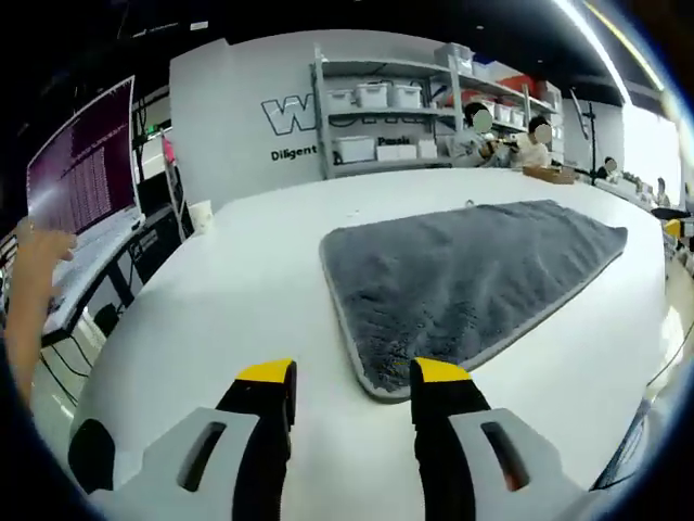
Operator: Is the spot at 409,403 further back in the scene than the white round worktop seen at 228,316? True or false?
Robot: false
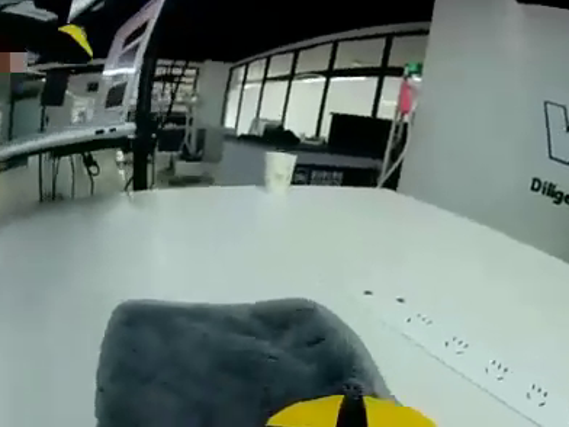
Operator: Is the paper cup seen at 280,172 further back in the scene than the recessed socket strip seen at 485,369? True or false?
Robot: true
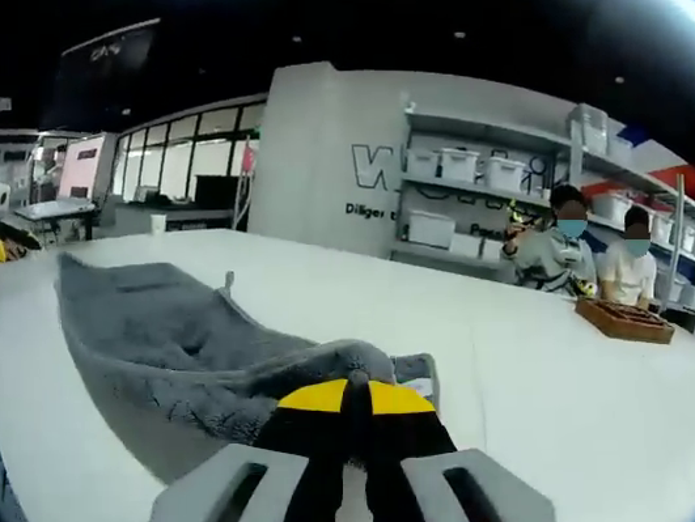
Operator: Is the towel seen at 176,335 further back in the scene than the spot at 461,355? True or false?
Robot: false
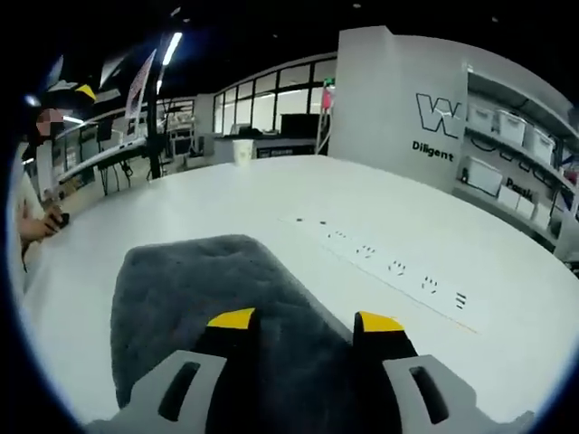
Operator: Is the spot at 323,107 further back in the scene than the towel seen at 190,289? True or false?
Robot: true
